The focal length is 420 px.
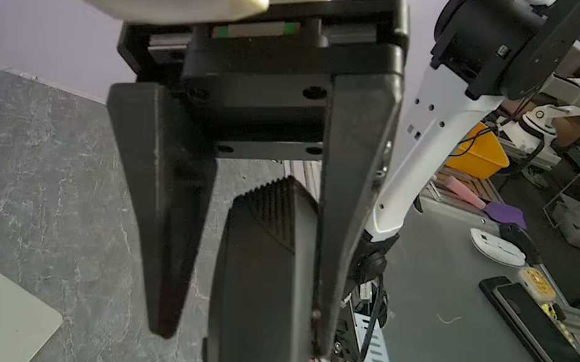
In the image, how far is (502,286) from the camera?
777 mm

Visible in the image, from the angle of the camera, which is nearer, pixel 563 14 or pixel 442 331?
pixel 563 14

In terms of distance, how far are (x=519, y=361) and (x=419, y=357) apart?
19.6 cm

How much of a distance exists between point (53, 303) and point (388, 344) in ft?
1.40

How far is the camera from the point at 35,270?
1.464ft

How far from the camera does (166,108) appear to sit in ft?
0.43

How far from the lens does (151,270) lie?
14.4 cm

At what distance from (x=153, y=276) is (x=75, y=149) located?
526 mm

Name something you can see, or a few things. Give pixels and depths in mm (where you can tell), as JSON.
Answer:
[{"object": "laptop", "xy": [12, 327], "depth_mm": 391}, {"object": "black mouse", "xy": [257, 268]}, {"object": "table", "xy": [33, 177], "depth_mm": 523}]

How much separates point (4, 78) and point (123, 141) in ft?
2.12

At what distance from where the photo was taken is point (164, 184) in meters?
0.14

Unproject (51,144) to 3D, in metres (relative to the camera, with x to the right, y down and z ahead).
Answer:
(-0.346, -0.049, 0.574)

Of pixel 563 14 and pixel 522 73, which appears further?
pixel 522 73

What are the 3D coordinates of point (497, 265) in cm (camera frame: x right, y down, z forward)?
(38.8, 14.8, 85.3)

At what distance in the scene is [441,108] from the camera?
39.4 cm

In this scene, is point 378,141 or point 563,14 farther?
point 563,14

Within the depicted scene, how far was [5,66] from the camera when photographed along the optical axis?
659 mm

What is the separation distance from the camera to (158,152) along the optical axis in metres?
0.14
